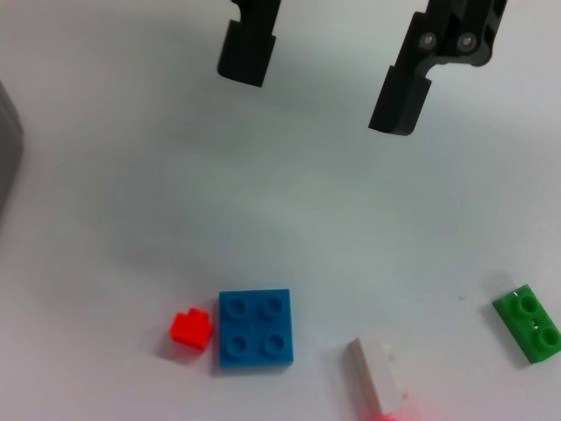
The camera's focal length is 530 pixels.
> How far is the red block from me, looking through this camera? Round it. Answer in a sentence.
Judging by eye, the red block is 22 cm from the camera.
